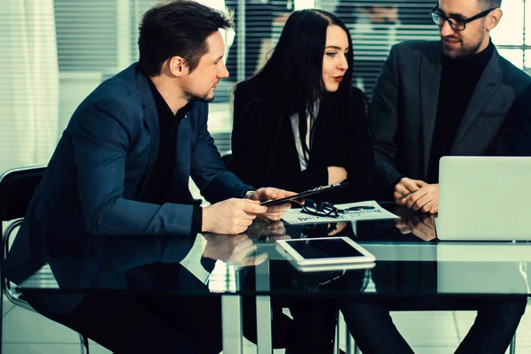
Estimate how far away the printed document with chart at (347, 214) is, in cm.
418.9
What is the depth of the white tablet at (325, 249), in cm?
373.1
